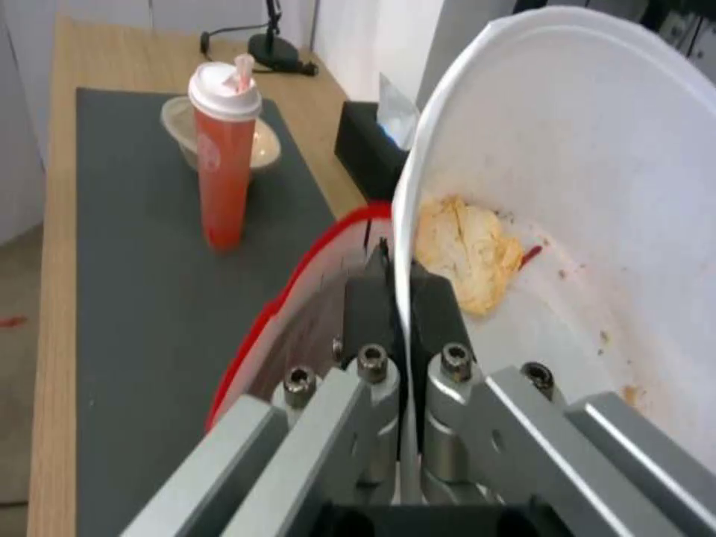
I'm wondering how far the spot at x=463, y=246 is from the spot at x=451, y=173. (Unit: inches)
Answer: about 1.2 inches
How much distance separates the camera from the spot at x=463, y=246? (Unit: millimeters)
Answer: about 195 millimeters
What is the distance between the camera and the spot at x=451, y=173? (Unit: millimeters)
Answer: about 189 millimeters
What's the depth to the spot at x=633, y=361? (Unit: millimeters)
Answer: about 204 millimeters
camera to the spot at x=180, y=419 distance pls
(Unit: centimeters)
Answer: about 40.2 centimeters
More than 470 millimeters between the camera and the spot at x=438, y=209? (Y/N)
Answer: N
